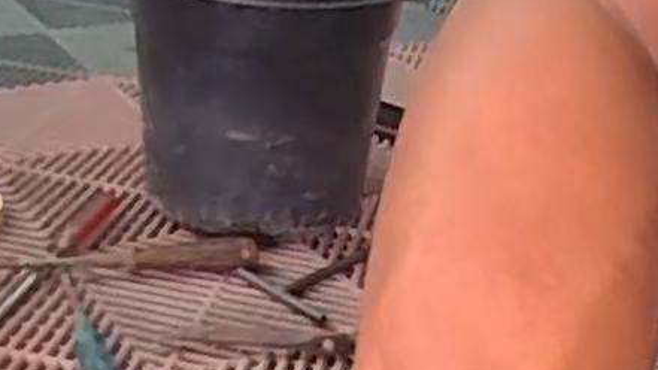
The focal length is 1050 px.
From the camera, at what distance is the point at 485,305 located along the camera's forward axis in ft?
0.735

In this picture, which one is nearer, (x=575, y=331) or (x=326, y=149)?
(x=575, y=331)

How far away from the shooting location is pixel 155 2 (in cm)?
86.5

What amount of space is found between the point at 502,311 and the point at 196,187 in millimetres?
729

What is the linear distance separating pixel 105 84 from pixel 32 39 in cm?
21.4

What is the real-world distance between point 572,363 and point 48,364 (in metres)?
0.598

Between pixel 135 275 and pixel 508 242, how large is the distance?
2.204 ft

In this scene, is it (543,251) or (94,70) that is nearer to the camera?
(543,251)

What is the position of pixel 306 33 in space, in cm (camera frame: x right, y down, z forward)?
(-1.8, -12.5, 86.9)

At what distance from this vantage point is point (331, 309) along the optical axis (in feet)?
2.792

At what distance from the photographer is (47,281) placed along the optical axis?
0.861 metres

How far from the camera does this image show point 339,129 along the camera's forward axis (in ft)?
3.071

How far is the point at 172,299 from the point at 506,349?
645mm

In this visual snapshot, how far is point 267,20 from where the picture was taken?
850mm

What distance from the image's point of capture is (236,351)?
2.555 ft

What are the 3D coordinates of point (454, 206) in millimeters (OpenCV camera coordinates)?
(28, 5, 233)

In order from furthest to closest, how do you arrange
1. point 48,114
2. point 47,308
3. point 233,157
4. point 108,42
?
1. point 108,42
2. point 48,114
3. point 233,157
4. point 47,308

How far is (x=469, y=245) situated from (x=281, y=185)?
70.2 cm

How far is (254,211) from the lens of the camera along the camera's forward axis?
0.924 meters

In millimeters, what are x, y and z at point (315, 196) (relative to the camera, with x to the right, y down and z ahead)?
(-12, 10, 945)

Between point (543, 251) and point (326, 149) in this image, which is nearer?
point (543, 251)

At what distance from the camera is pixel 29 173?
1.061 m

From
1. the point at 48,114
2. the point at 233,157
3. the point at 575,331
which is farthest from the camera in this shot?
the point at 48,114
